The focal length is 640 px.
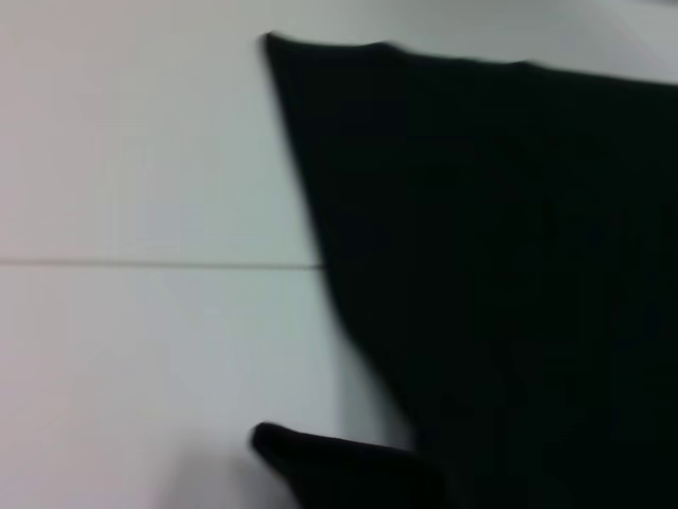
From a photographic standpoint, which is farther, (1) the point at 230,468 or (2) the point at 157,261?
(2) the point at 157,261

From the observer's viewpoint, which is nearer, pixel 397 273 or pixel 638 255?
pixel 397 273

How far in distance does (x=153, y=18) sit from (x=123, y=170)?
9.00 inches

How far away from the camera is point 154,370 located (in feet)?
1.00

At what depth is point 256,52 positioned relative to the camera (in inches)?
22.65

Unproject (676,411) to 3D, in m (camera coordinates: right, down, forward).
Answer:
(0.192, 0.086, 0.364)

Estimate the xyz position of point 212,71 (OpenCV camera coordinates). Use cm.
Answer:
(-9.8, -15.3, 53.2)

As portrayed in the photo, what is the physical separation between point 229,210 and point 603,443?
0.25m

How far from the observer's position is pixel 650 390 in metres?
0.37

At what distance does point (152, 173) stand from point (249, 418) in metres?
0.19

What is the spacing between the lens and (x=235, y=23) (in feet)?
2.00

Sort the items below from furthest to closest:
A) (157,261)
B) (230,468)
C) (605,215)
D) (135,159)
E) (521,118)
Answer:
1. (521,118)
2. (605,215)
3. (135,159)
4. (157,261)
5. (230,468)

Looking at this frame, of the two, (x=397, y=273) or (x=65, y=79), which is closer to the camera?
(x=397, y=273)

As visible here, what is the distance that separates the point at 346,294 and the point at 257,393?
87 mm

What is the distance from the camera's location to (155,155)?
43.0cm

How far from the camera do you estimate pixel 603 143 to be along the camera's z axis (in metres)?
0.59

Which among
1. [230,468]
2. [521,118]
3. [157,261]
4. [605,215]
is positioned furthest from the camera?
[521,118]

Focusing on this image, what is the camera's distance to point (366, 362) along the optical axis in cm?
33.8

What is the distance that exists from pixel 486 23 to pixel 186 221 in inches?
21.06

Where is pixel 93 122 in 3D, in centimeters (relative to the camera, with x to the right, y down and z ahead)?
(-16.1, -9.2, 44.1)

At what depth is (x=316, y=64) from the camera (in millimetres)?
576

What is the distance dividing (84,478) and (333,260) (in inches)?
7.28

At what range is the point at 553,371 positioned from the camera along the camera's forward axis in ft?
1.20
